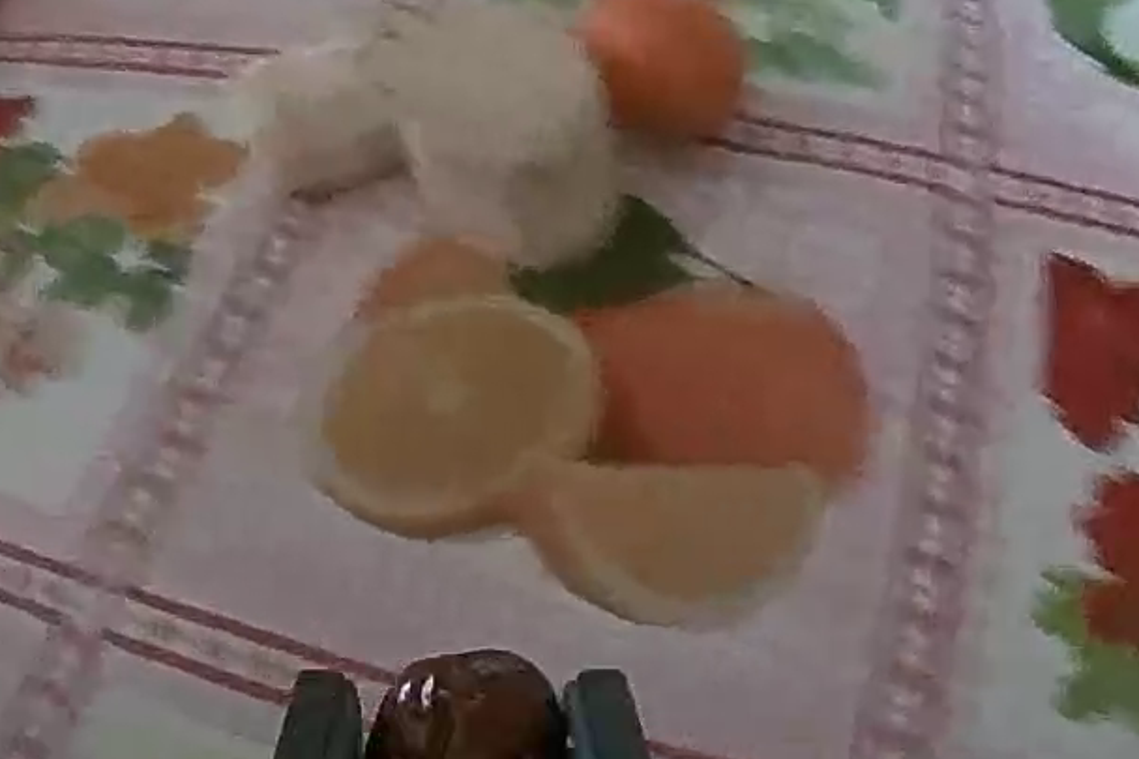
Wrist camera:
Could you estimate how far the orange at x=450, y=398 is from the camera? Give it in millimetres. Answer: About 189 millimetres from the camera.
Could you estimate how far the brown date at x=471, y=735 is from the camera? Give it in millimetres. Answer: About 111 millimetres from the camera.
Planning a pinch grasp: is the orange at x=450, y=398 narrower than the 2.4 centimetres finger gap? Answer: no
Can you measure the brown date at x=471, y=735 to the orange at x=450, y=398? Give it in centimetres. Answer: Estimated: 8.5 centimetres.
